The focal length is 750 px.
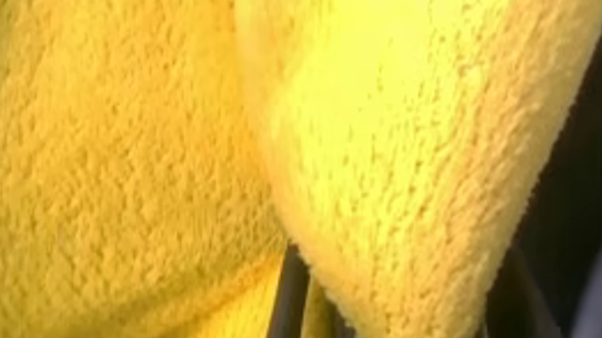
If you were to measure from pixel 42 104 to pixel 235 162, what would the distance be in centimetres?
3.3

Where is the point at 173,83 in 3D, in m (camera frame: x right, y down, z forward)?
(-0.021, -0.014, 0.125)

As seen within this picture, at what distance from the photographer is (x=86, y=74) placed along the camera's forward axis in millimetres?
125

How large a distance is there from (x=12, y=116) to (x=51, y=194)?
1.4cm

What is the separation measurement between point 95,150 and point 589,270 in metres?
0.15

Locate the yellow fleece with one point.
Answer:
(407, 65)

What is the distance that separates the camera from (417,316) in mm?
86

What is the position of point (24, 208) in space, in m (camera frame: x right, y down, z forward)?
(-0.046, 0.007, 0.127)

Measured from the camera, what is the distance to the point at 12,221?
12.8 cm

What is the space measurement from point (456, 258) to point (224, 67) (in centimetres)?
5.6

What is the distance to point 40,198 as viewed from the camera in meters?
0.13

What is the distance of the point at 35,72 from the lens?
0.13m

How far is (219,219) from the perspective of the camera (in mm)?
127

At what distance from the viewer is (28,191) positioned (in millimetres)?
127

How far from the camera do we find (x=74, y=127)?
125 mm
